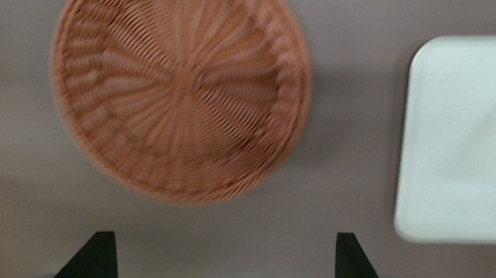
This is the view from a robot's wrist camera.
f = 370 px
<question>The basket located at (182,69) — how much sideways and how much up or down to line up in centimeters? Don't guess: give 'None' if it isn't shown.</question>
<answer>7.6 centimeters to the left, 6.1 centimeters up</answer>
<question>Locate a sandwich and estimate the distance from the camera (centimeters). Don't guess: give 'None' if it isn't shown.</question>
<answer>None</answer>
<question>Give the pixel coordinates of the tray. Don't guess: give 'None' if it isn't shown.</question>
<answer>(456,161)</answer>
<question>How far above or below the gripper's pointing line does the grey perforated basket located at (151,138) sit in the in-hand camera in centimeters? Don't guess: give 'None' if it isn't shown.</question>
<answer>None</answer>
